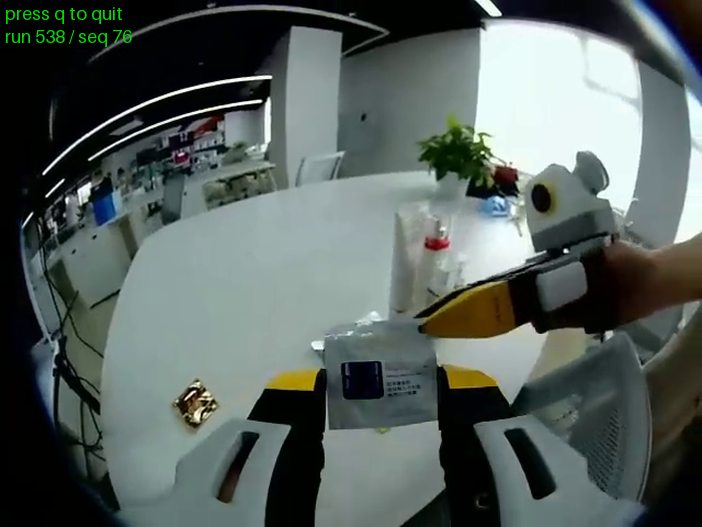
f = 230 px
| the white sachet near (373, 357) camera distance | 12.5 cm. |
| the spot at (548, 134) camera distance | 142.5 cm. |
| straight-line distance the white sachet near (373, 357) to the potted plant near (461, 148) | 101.2 cm. |
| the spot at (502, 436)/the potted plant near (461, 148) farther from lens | The potted plant near (461, 148). |
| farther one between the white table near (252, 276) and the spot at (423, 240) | The white table near (252, 276). |
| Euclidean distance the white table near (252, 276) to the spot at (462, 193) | 92.5 cm. |
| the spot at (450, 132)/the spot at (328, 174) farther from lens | The spot at (328, 174). |
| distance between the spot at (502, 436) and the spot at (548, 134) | 249.1 cm. |
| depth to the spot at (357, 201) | 87.7 cm. |
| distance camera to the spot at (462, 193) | 97.7 cm. |
